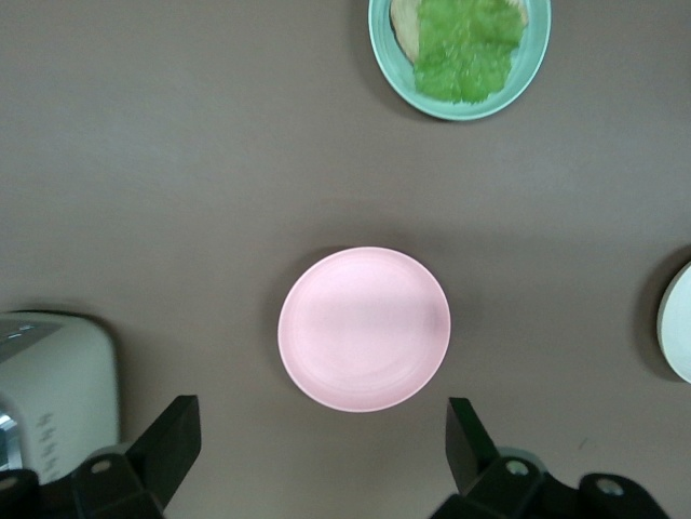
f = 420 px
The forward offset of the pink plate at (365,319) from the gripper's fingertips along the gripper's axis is 0.324m.
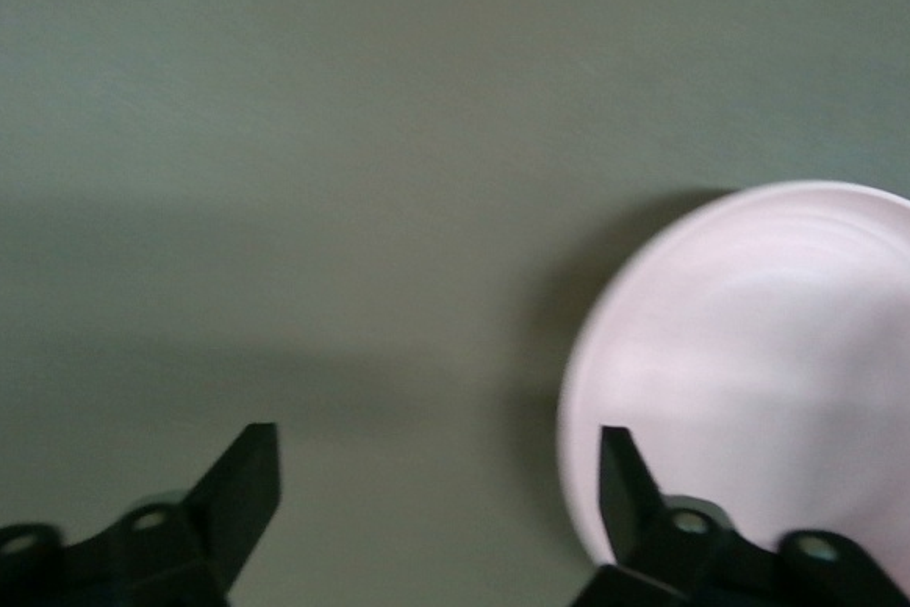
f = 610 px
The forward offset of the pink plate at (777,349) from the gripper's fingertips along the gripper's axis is 0.094m.
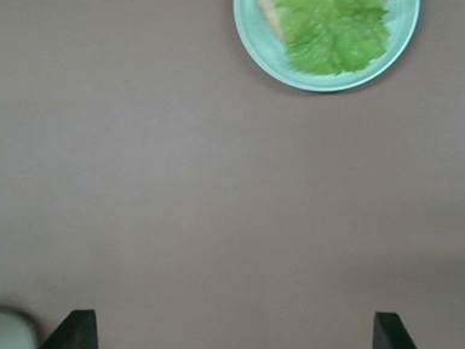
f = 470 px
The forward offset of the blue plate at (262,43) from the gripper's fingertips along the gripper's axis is 0.367m.
